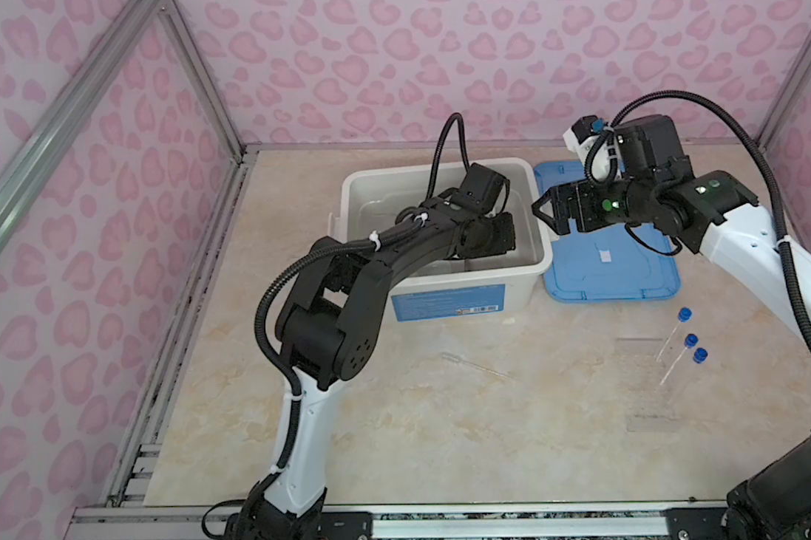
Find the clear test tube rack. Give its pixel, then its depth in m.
(673, 364), 0.832 m
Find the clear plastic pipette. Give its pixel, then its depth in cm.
(447, 355), 92.4 cm
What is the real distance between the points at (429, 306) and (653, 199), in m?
0.443
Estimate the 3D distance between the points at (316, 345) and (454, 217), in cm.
25.6
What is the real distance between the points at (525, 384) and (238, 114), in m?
0.823
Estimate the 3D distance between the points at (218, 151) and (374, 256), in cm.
78.2
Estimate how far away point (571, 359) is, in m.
0.917
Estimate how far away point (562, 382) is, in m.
0.895
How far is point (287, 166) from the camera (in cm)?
120.5
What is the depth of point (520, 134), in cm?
125.5
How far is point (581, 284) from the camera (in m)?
1.006
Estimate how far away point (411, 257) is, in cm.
65.2
